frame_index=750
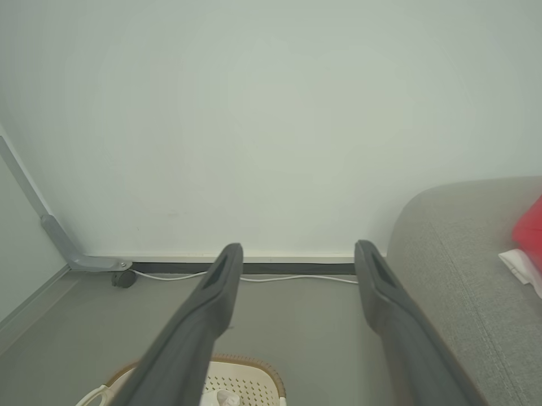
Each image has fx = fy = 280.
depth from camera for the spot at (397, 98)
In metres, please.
Around 0.573 m.
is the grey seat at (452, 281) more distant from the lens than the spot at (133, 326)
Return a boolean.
False
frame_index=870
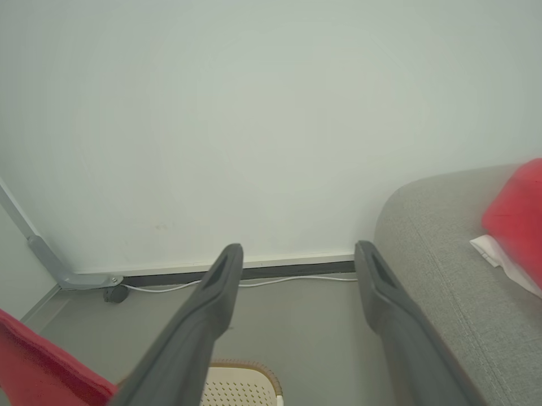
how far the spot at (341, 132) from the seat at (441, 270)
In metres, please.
0.420 m
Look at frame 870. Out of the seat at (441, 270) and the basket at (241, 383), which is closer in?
The nearer one is the seat.
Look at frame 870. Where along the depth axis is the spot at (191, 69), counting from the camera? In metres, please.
0.624 m, roughly.
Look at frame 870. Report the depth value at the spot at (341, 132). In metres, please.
Roughly 0.644 m from the viewpoint.
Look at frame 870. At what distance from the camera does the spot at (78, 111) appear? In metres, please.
The depth is 0.702 m.
